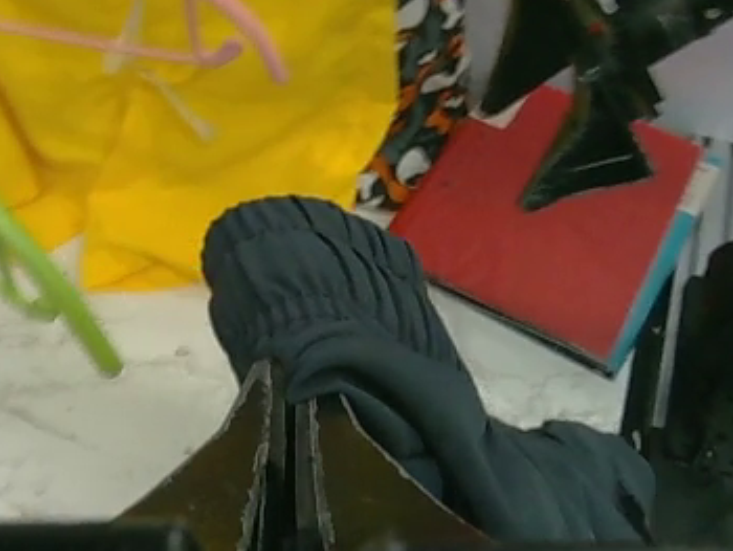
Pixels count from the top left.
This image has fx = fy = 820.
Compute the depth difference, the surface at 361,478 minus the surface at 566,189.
-415 mm
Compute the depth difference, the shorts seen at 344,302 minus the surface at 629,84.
-284 mm
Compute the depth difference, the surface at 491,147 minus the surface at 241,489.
796 mm
